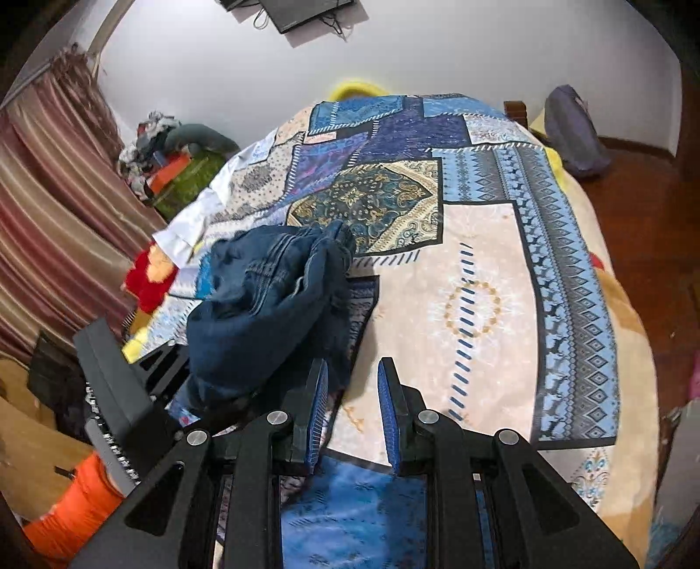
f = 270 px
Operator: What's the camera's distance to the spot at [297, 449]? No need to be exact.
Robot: Measured from the camera, the spot at [297, 449] is 7 centimeters away.
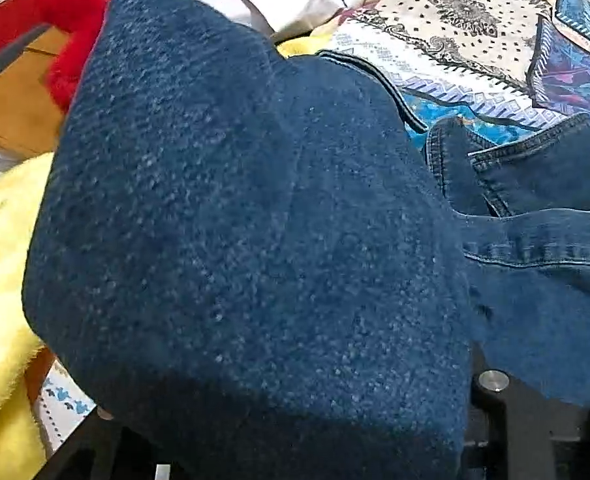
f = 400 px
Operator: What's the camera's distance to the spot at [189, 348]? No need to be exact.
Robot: Measured from the camera, the spot at [189, 348] is 5 centimeters away.
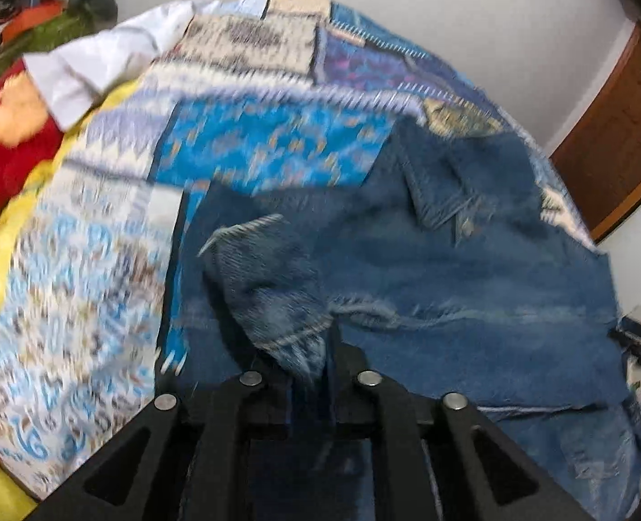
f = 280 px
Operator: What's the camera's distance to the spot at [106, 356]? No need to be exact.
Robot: Measured from the camera, the spot at [106, 356] is 11 centimeters away.
